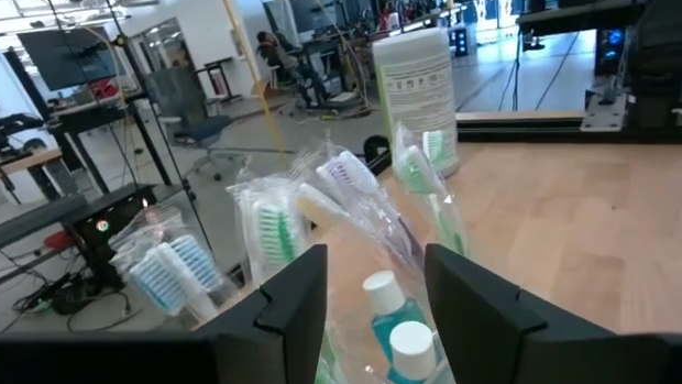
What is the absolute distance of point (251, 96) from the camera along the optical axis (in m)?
6.254

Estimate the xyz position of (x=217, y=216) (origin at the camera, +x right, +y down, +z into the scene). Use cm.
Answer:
(-93.9, 18.4, 270.0)

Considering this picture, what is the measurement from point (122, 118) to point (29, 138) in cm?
65.4

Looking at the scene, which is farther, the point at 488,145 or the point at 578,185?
the point at 488,145

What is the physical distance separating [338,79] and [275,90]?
1.121 metres

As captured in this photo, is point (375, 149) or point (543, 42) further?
point (543, 42)

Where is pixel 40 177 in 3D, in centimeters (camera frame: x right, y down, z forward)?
(-182.4, -8.7, 214.0)

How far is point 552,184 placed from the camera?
1.509 ft

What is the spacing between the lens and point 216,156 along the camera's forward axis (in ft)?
12.608

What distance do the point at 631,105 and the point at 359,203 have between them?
1.699ft

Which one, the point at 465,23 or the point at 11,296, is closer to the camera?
the point at 11,296

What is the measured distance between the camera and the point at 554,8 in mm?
1025

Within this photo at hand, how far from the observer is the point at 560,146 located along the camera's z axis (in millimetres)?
554

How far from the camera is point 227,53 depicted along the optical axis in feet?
18.988

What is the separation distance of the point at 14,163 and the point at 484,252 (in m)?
2.412

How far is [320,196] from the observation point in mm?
210

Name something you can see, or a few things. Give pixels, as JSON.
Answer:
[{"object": "cup", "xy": [361, 245]}]

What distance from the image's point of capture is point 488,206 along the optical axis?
0.450 meters
